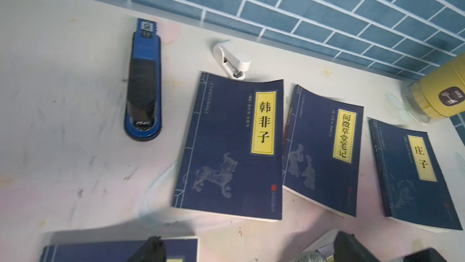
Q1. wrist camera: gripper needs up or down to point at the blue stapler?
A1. Up.

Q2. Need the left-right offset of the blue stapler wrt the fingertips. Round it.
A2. Left by 11cm.

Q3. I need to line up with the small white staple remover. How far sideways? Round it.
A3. Left by 3cm.

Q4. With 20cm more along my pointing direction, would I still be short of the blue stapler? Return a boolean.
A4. False

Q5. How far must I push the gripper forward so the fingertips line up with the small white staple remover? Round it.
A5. 26cm.

